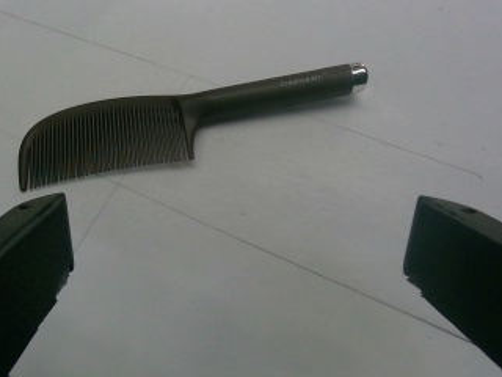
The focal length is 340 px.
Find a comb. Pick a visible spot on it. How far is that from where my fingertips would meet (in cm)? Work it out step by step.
Where the fingertips would meet: at (231, 208), depth: about 11.2 cm
Comb: at (107, 135), depth: about 21.0 cm
Forward = object depth - fingertip depth = 21.0 - 11.2 = 9.8 cm
Right of the fingertips: about -6.9 cm
Down from the fingertips: about -3.9 cm
Straight-line distance = sqrt(forward^2 + right^2 + down^2) = sqrt(9.8^2 + (-6.9)^2 + (-3.9)^2) = 12.6 cm
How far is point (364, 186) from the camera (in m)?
0.195
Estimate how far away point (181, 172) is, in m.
0.205
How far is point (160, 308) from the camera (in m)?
0.172
